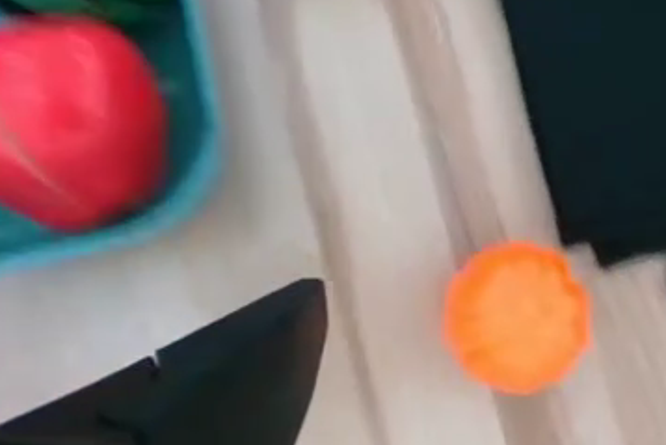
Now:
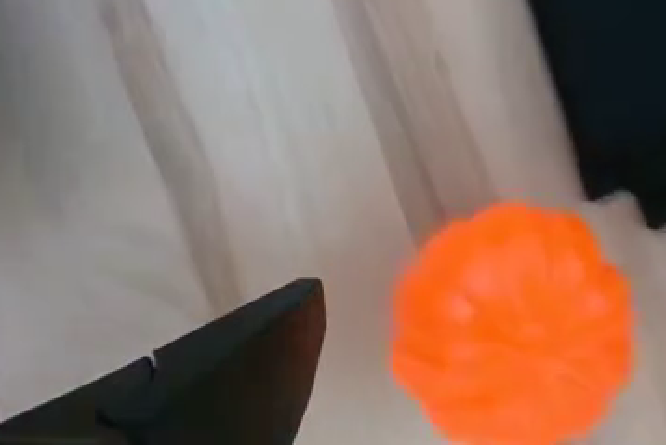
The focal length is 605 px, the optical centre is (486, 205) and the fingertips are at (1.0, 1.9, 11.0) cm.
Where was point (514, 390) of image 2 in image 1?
[517, 349]
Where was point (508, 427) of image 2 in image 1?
[512, 373]
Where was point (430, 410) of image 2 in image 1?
[468, 360]
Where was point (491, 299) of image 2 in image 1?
[504, 294]
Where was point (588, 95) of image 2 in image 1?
[567, 184]
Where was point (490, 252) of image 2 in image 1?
[504, 267]
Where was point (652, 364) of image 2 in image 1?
[600, 353]
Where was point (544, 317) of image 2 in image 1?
[536, 305]
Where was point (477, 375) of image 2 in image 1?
[495, 340]
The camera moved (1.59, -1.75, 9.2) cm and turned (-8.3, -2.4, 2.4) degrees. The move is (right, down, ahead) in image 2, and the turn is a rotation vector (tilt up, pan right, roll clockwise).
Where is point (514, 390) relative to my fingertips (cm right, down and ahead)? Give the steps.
Same point in image 1: (517, 349)
Lens distortion: small
Without the rotation = (517, 349) rotated by (8.3, 2.4, -2.4) degrees = (546, 257)
Disparity in y = 257 - 390 = -133 px
Pixels from centre = 257 - 205 = 52 px
Depth = (focal length × move down - pixels from centre × move ahead) / disparity = (605 × (-1.75) - 52 × 9.2) / (-133) = (-1058.75 - 478.4) / (-133) = -1537.15 / (-133) = 11.6 cm
Right of the camera = (x - centre x) × depth / focal length = (514 - 486) × 11.6 / 605 = 0.5 cm
Down from the camera = (y - centre y) × depth / focal length = (390 - 205) × 11.6 / 605 = 3.5 cm
Offset = (right, down, depth) - fingertips = (0.5, 3.5, 11.6) - (1.0, 1.9, 11.0) = (-0.5, 1.6, 0.6) cm
Between the fingers? maybe
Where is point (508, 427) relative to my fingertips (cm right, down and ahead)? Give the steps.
Same point in image 1: (512, 373)
Lens distortion: small
Without the rotation = (512, 373) rotated by (8.3, 2.4, -2.4) degrees = (541, 280)
Disparity in y = 280 - 427 = -147 px
Pixels from centre = 280 - 205 = 75 px
Depth = (focal length × move down - pixels from centre × move ahead) / disparity = (605 × (-1.75) - 75 × 9.2) / (-147) = (-1058.75 - 690) / (-147) = -1748.75 / (-147) = 11.9 cm
Right of the camera = (x - centre x) × depth / focal length = (508 - 486) × 11.9 / 605 = 0.4 cm
Down from the camera = (y - centre y) × depth / focal length = (427 - 205) × 11.9 / 605 = 4.4 cm
Offset = (right, down, depth) - fingertips = (0.4, 4.4, 11.9) - (1.0, 1.9, 11.0) = (-0.6, 2.5, 0.9) cm
Between the fingers? no
